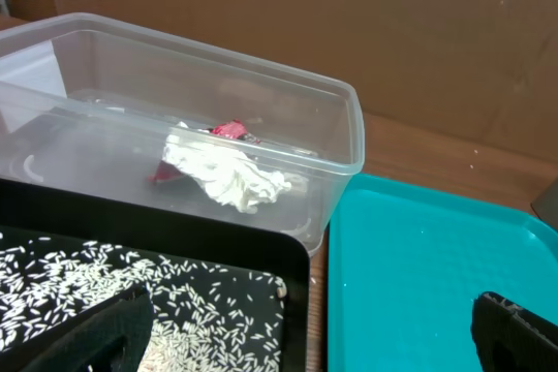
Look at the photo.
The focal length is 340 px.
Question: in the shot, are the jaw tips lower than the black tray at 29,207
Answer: Yes.

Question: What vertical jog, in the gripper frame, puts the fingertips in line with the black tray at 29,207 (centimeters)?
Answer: 5.1 cm down.

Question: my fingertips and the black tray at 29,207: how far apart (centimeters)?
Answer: Roughly 26.1 cm.

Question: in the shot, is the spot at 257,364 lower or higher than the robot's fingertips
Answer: Lower.

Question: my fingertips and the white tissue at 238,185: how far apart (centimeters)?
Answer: Roughly 18.9 cm.

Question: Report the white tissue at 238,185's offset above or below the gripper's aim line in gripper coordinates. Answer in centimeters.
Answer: 4.6 cm down.

